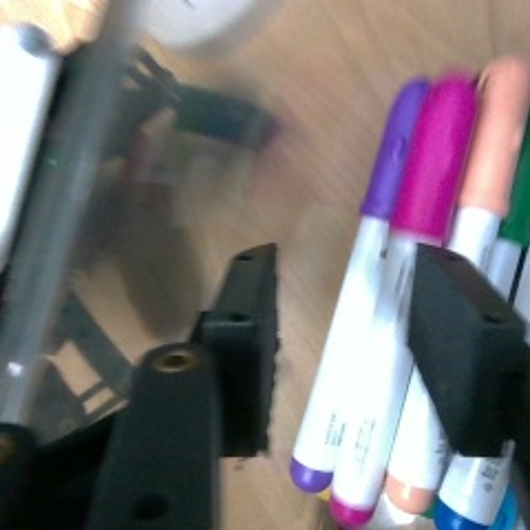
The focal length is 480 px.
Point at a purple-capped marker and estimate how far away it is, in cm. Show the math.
Position in the image: (319, 438)
Edges: (305, 491), (413, 81)
Size in the image = sqrt((413 - 305)**2 + (491 - 81)**2) = 424 px
Real size ~ 13.5 cm
Depth = focal length * real size / size in the image = 480 * 13.5 / 424 = 15.3 cm
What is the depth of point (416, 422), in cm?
12.7
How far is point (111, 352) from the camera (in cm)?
17.4
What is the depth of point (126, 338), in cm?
23.2
